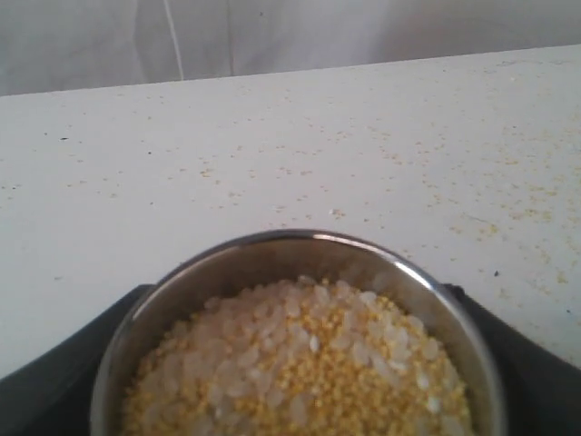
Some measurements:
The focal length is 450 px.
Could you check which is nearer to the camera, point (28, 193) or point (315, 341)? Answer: point (315, 341)
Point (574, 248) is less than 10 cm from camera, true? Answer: no
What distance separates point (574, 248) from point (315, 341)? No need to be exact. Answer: 17 cm
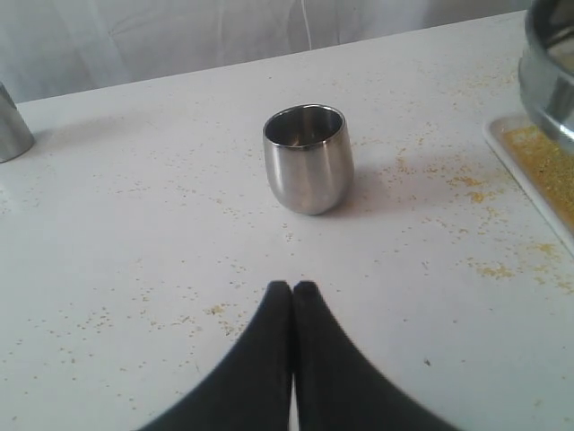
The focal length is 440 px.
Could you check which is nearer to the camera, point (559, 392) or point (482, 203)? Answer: point (559, 392)
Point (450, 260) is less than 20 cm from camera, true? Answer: no
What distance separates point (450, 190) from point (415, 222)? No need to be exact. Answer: 5 cm
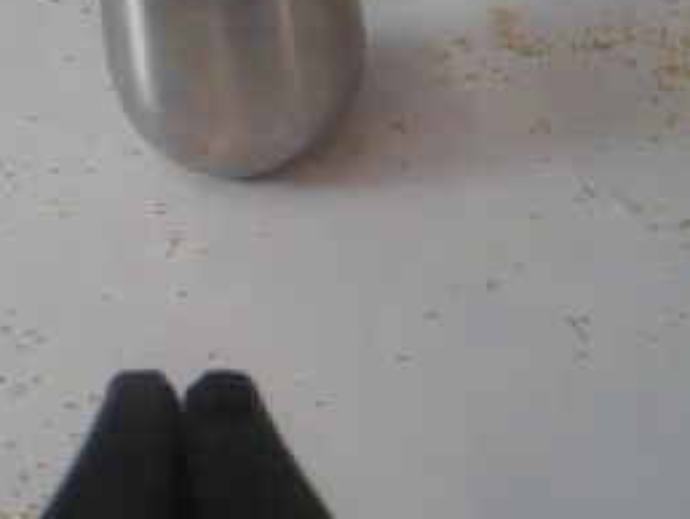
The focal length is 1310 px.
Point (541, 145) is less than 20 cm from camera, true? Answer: no
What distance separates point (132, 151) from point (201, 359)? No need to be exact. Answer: 9 cm
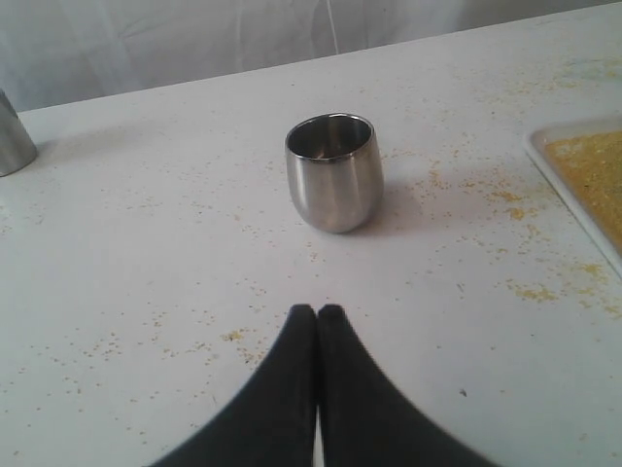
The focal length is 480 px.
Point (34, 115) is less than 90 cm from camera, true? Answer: yes
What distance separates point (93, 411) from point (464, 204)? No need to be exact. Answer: 29 cm
